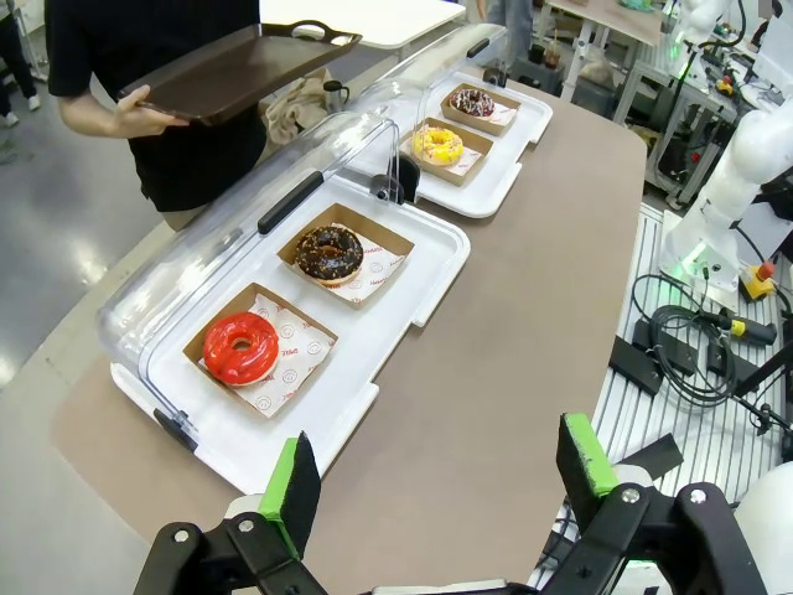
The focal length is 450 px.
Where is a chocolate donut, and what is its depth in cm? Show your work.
Location: (328, 254)
Edges: (296, 255), (362, 255)
Size in the image = 362 - 296 = 66 px
Actual size ≈ 8.8 cm
Depth = focal length * actual size / size in the image = 450 * 8.8 / 66 = 60.0 cm
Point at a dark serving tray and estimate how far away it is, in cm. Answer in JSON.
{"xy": [218, 79], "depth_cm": 58.8}
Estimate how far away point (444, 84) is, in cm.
94.5
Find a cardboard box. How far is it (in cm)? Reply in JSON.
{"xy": [493, 129], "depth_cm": 83.2}
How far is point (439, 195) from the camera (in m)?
0.69
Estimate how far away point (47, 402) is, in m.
1.25
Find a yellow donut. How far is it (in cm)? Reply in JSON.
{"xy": [436, 145], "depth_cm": 75.6}
